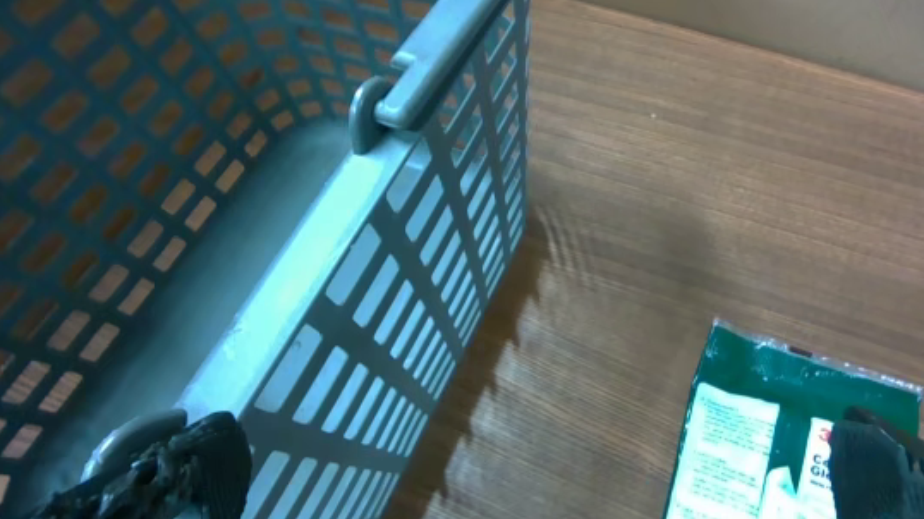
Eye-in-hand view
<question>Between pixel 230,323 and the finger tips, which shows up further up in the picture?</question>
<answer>Pixel 230,323.</answer>
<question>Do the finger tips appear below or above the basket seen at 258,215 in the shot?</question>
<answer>Below.</answer>
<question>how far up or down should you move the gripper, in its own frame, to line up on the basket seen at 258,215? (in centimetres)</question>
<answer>Down by 9.9 cm.</answer>
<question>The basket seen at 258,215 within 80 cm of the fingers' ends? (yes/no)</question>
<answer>Yes.</answer>
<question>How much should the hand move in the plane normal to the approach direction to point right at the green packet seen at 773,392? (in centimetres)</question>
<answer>Right by 15.0 cm, down by 17.1 cm.</answer>
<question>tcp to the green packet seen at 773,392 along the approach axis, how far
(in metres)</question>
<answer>0.210 m.</answer>
